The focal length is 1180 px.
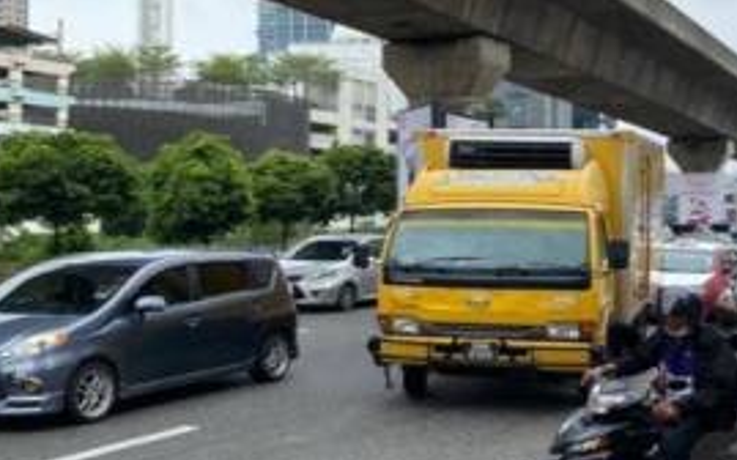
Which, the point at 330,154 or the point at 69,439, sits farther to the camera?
the point at 330,154

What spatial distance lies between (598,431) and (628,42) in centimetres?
2726

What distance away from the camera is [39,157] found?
1573 inches

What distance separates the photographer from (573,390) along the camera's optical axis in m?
12.9

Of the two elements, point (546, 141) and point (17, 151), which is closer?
point (546, 141)

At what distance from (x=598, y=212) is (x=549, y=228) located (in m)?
0.69

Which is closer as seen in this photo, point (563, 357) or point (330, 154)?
point (563, 357)

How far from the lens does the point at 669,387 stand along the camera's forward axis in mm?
6739

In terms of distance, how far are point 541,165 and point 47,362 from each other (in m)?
5.96

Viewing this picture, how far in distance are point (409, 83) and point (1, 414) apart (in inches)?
671

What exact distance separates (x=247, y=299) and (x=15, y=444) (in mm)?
3919

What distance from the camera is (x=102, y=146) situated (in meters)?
42.1

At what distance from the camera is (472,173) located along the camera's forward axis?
1328 centimetres

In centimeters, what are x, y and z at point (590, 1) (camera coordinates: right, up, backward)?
(521, 537, -2730)

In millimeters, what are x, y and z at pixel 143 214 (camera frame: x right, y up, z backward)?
(-10459, 735, -55276)

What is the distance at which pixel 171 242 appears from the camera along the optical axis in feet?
158

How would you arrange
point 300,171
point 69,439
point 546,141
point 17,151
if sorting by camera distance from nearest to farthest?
1. point 69,439
2. point 546,141
3. point 17,151
4. point 300,171

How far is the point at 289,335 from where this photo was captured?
14034 mm

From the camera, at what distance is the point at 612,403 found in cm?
641

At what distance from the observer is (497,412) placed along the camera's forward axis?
38.6 ft

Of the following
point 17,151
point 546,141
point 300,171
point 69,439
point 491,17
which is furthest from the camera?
point 300,171

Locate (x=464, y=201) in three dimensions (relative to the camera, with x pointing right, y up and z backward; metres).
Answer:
(1.02, 0.31, -12.56)

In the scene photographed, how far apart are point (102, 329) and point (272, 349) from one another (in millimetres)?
2935
